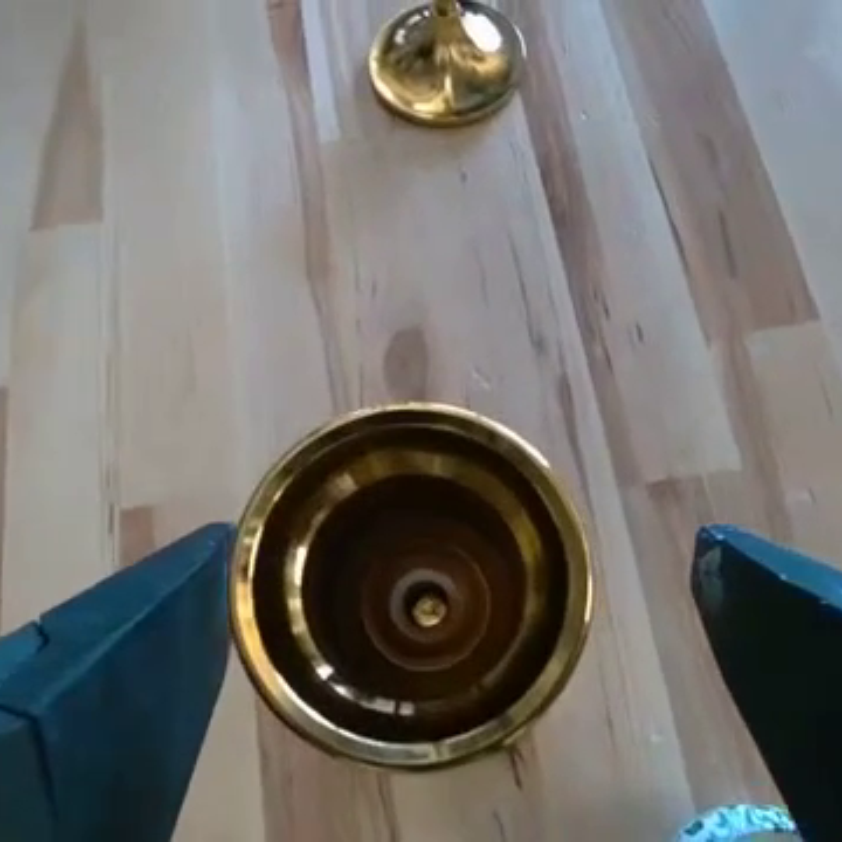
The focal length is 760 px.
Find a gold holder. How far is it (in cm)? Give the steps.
Position in the image: (450, 47)
Opposite edges: (370, 63), (522, 63)
Size in the image = 522 − 370 = 152 px
Physical size ≈ 6.5 cm
Distance from the camera = focal length × physical size / size in the image = 760 × 6.5 / 152 = 32.5 cm
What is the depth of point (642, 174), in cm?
30.5
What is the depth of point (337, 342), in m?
0.290
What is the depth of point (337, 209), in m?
0.311
